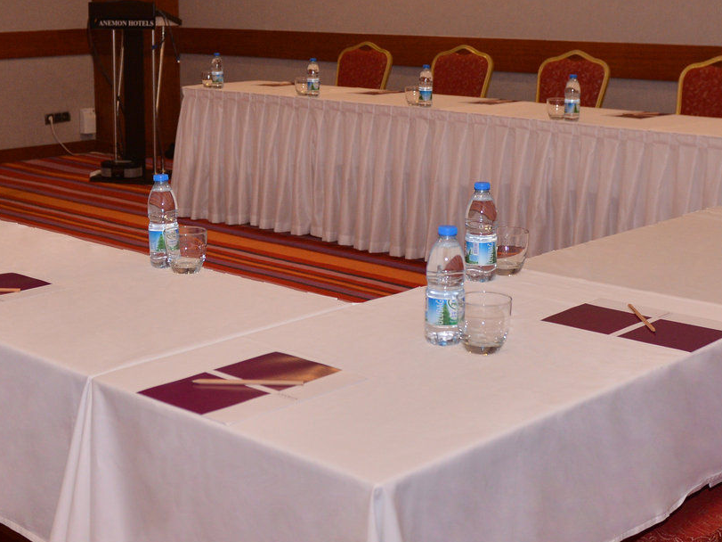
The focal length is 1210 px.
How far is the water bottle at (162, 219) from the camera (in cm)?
266.3
